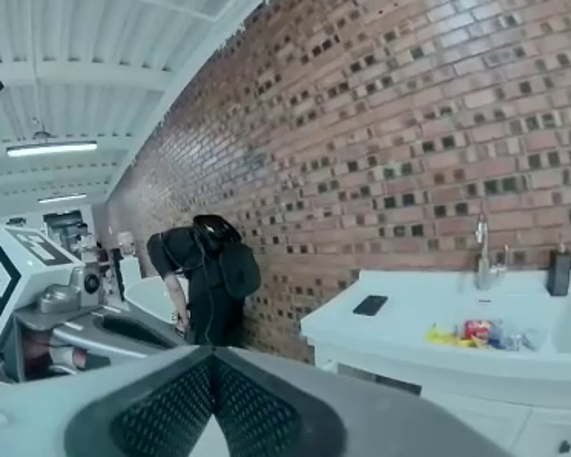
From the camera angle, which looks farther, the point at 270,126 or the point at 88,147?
the point at 88,147

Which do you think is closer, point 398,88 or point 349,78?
point 398,88

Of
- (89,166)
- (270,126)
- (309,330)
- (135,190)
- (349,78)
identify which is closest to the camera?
(309,330)

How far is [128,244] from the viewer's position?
305.5 cm

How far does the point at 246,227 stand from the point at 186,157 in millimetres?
948

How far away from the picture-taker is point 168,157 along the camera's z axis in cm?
212.9

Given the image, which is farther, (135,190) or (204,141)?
(135,190)

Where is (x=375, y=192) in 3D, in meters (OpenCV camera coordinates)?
(0.391, -0.153, 1.028)

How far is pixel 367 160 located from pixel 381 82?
33.8 cm

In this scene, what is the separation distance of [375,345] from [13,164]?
4.889m

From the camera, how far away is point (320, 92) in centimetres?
109.0

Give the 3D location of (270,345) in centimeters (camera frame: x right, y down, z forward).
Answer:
(-7.2, 82.5, 155.6)

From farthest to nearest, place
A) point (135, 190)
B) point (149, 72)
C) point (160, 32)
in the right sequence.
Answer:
1. point (135, 190)
2. point (149, 72)
3. point (160, 32)

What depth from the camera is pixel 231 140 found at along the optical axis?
5.000 ft

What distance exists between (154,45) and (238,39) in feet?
3.169

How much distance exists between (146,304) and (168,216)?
101.4 cm

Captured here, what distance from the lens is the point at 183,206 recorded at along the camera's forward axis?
2.050 metres

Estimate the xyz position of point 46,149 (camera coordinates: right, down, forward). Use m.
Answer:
(-2.598, -0.951, 1.651)

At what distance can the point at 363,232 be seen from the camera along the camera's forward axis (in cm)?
108.6

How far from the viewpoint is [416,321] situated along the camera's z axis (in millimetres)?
724

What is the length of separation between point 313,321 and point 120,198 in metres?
4.302

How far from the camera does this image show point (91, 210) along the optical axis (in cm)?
401.1

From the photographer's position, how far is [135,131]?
2.869 m
